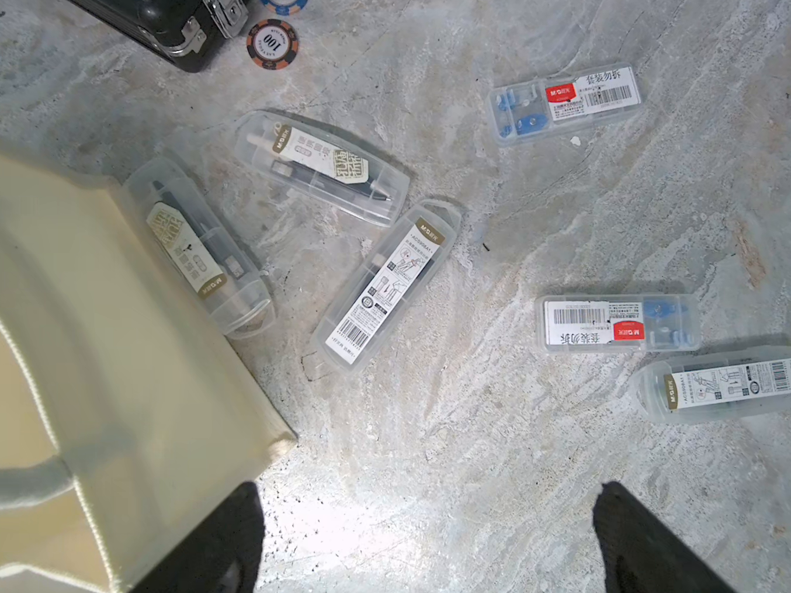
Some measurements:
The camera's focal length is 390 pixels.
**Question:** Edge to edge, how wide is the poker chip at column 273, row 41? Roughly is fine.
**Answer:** 4 centimetres

